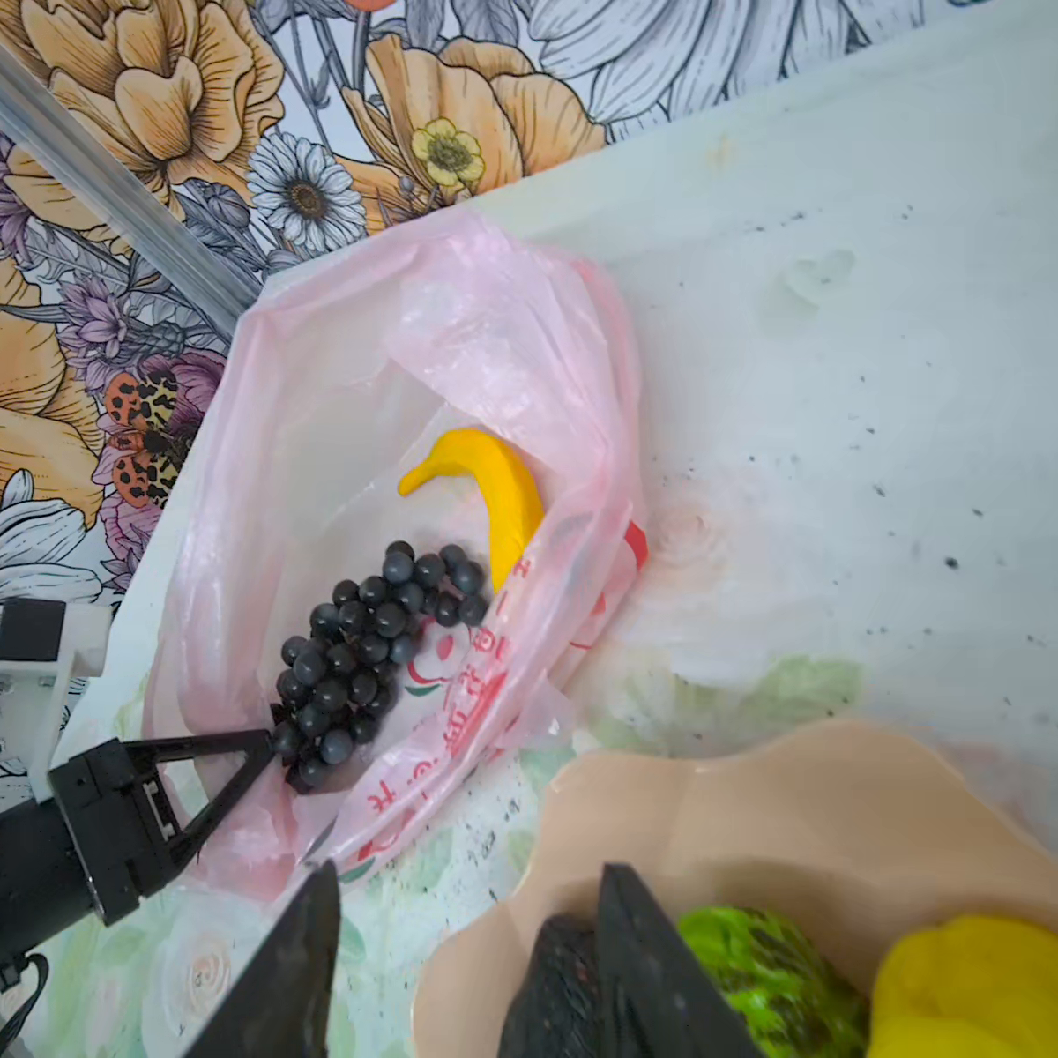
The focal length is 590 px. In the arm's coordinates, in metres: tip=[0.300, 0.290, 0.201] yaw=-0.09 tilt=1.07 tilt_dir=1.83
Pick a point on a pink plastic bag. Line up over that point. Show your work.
Pink plastic bag: pixel (336, 384)
Going straight down, the gripper lands at: (698, 903)
Error right in the image ≈ -0.165 m
Error up in the image ≈ 0.279 m
Image right, in the arm's axes = (cos(yaw), sin(yaw)) = (cos(-0.09), sin(-0.09)) = (0.996, -0.090)
Image up, in the arm's axes = (-sin(yaw), cos(yaw)) = (0.090, 0.996)
Move = error right × image right + error up × image up = -0.165 × (0.996, -0.090) + 0.279 × (0.090, 0.996) = (-0.139, 0.293) m
New position = tip + move = (0.300, 0.290) + (-0.139, 0.293) = (0.161, 0.583) m
Length of the move = √((-0.139)² + 0.293²) = 0.324 m
Lined up before the move (within 0.02 m)? 0.324 ≥ 0.02, so no
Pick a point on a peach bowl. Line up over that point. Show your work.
Peach bowl: pixel (783, 805)
Going straight down, the gripper lands at: (698, 903)
Error right in the image ≈ 0.038 m
Error up in the image ≈ 0.027 m
Image right, in the arm's axes = (cos(yaw), sin(yaw)) = (cos(-0.09), sin(-0.09)) = (0.996, -0.090)
Image up, in the arm's axes = (-sin(yaw), cos(yaw)) = (0.090, 0.996)
Move = error right × image right + error up × image up = 0.038 × (0.996, -0.090) + 0.027 × (0.090, 0.996) = (0.040, 0.023) m
New position = tip + move = (0.300, 0.290) + (0.040, 0.023) = (0.340, 0.313) m
Length of the move = √(0.040² + 0.023²) = 0.046 m
Lined up before the move (within 0.02 m)? 0.046 ≥ 0.02, so no
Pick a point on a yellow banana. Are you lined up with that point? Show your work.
Yellow banana: pixel (503, 495)
Going straight down, the gripper lands at: (698, 903)
Error right in the image ≈ -0.071 m
Error up in the image ≈ 0.193 m
Image right, in the arm's axes = (cos(yaw), sin(yaw)) = (cos(-0.09), sin(-0.09)) = (0.996, -0.090)
Image up, in the arm's axes = (-sin(yaw), cos(yaw)) = (0.090, 0.996)
Move = error right × image right + error up × image up = -0.071 × (0.996, -0.090) + 0.193 × (0.090, 0.996) = (-0.053, 0.199) m
New position = tip + move = (0.300, 0.290) + (-0.053, 0.199) = (0.247, 0.489) m
Length of the move = √((-0.053)² + 0.199²) = 0.206 m
Lined up (within 0.02 m)? 0.206 ≥ 0.02, so no
